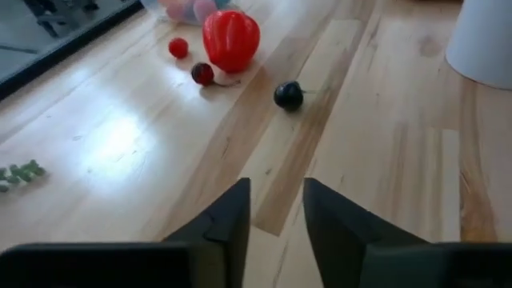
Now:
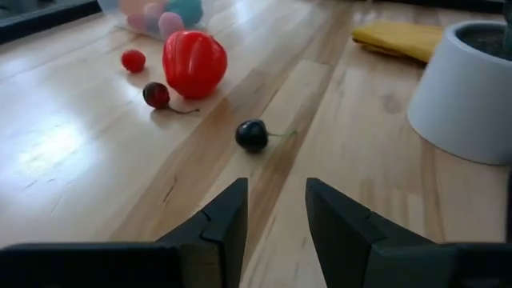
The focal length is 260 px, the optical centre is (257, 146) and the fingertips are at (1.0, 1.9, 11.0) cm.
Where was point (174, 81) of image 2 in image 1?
[215, 59]
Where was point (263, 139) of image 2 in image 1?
[299, 97]
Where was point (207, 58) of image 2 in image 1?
[241, 33]
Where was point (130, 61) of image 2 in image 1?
[175, 48]
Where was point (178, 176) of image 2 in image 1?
[230, 137]
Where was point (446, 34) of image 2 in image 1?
out of view
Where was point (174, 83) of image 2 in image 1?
[215, 61]
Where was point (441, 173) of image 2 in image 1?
[482, 107]
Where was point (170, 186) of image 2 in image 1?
[224, 145]
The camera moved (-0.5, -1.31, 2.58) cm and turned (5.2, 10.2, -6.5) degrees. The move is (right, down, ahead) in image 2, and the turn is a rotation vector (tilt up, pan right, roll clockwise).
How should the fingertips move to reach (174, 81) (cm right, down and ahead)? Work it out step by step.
In image 1: (215, 59)
Lens distortion: small
Without the rotation = (215, 59) rotated by (-5.2, -10.2, 6.5) degrees = (177, 75)
Parallax in y = 75 - 81 = -6 px, too small to triangulate
Estimated depth ~ 22.8 cm
Right of the camera = (x - centre x) * depth / focal length = (174 - 257) * 22.8 / 260 = -7.3 cm
Down from the camera = (y - centre y) * depth / focal length = (81 - 146) * 22.8 / 260 = -5.7 cm
Offset = (right, down, depth) - fingertips = (-7.3, -5.7, 22.8) - (1.0, 1.9, 11.0) = (-8.3, -7.6, 11.8) cm
Between the fingers? no
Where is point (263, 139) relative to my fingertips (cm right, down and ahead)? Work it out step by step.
In image 1: (299, 97)
Lens distortion: small
Without the rotation = (299, 97) rotated by (-5.2, -10.2, 6.5) degrees = (256, 124)
Parallax in y = 124 - 139 = -15 px
Pixels from centre = 124 - 146 = -22 px
Depth = (focal length * move down - pixels from centre * move ahead) / parallax = (260 * (-1.31) - (-22) * 2.58) / (-15) = (-340.6 - (-56.76)) / (-15) = -283.84 / (-15) = 18.9 cm
Right of the camera = (x - centre x) * depth / focal length = (263 - 257) * 18.9 / 260 = 0.4 cm
Down from the camera = (y - centre y) * depth / focal length = (139 - 146) * 18.9 / 260 = -0.5 cm
Offset = (right, down, depth) - fingertips = (0.4, -0.5, 18.9) - (1.0, 1.9, 11.0) = (-0.6, -2.4, 7.9) cm
Between the fingers? no
